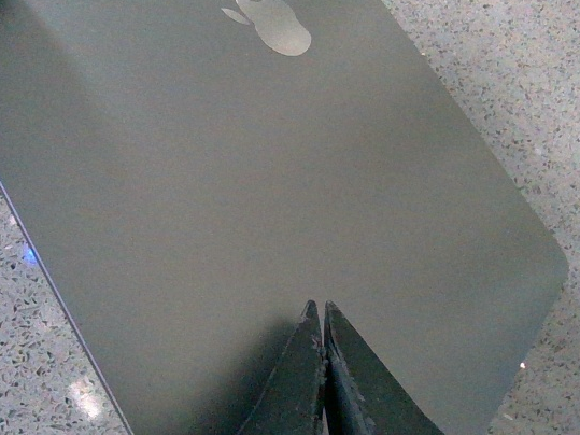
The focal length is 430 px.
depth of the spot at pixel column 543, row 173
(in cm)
24.3cm
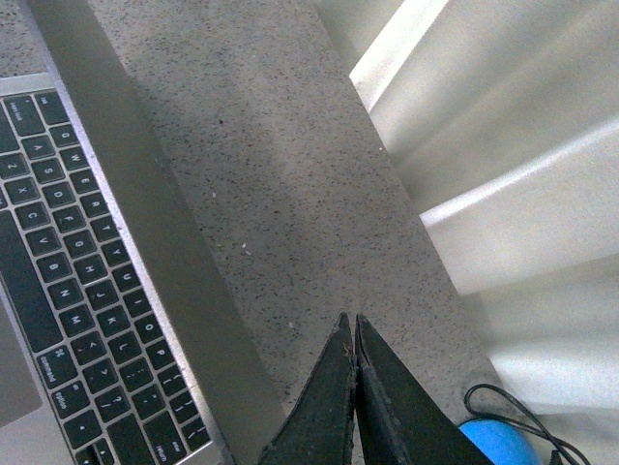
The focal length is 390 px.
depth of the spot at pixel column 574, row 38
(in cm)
27.1cm
